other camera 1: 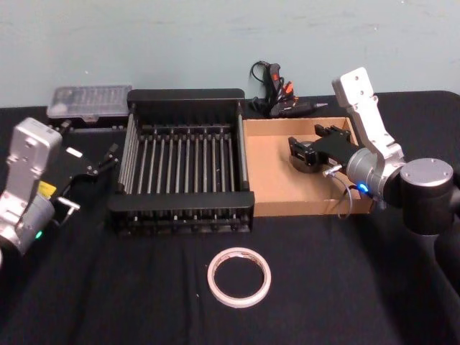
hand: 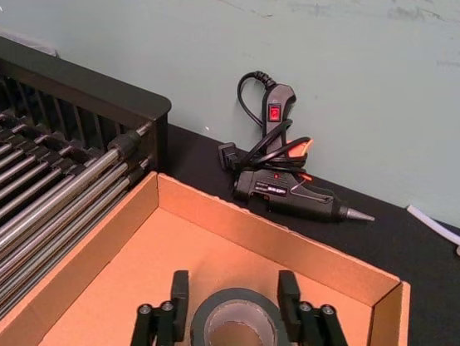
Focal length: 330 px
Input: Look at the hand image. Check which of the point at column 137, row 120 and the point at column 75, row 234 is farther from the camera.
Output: the point at column 137, row 120
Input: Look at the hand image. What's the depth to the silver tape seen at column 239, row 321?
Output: 21.6cm
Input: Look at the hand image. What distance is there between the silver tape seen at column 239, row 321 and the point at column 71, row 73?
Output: 24.0cm
